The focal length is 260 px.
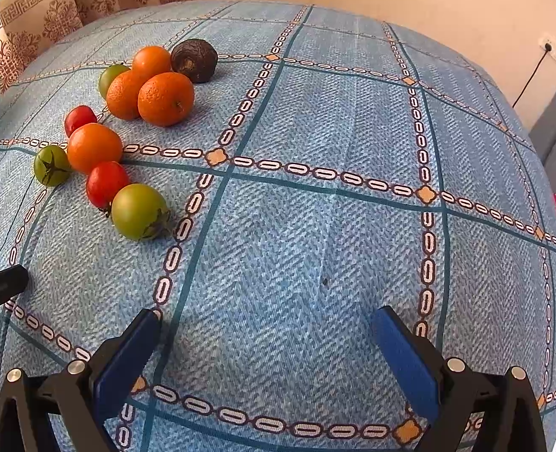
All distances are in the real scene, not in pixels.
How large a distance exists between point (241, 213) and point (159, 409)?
10.3cm

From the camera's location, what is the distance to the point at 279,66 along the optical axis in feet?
0.64

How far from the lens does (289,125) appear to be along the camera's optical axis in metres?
0.16

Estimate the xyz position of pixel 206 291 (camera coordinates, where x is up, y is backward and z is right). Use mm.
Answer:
(-30, -112, -32)

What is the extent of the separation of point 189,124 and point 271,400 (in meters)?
0.17

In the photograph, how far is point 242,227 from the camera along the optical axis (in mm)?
127

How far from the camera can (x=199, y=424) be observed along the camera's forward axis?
84 mm

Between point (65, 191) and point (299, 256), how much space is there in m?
0.16

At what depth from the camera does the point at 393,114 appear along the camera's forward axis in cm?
17.3

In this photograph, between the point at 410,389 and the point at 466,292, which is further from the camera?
the point at 466,292

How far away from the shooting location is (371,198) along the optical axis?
0.14 metres

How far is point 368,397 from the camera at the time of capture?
0.09m

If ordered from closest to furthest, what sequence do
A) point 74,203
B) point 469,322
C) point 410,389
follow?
point 410,389 → point 469,322 → point 74,203

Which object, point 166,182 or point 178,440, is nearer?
point 178,440

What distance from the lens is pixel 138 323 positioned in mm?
86

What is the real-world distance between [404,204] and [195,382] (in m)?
0.14

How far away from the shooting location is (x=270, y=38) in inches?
8.86

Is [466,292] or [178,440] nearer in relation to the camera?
[178,440]

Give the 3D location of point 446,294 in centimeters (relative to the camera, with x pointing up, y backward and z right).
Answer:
(-3.4, -11.0, 8.6)

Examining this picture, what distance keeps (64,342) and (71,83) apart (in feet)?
0.91

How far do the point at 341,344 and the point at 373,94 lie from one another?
0.600ft

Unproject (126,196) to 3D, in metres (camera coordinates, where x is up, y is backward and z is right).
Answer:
(0.015, -0.108, -0.071)

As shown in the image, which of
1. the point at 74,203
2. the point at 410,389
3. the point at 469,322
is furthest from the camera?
the point at 74,203
